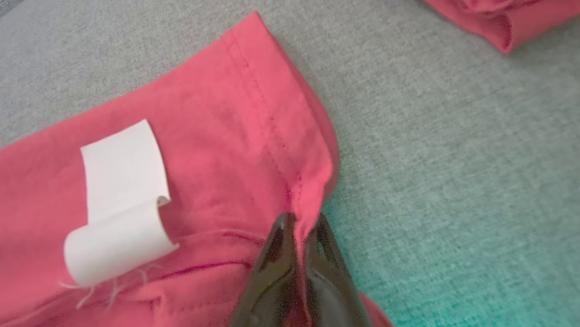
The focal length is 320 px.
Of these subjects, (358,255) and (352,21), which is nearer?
(358,255)

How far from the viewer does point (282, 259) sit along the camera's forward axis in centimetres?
8.0

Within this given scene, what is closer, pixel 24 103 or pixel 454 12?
pixel 454 12

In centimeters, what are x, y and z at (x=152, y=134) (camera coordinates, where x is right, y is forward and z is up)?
(-4.9, 11.6, 1.0)

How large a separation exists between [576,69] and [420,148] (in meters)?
0.05

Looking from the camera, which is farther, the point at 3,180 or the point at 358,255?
the point at 3,180

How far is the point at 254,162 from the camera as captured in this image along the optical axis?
10.5 centimetres

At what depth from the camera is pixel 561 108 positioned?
0.09m

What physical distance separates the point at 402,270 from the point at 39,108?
18.3 cm

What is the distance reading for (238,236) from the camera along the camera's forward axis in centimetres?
9.7

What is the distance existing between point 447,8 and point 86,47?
0.17 meters

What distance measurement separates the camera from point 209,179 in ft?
0.34

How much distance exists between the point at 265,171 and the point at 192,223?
28 mm

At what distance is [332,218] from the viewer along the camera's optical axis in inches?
3.88

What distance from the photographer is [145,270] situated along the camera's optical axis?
96 mm

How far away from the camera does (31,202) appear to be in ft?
0.38

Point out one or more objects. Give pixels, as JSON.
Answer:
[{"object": "curled white label", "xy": [119, 207]}]

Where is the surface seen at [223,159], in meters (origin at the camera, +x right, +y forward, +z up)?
(-0.022, 0.107, 0.001)
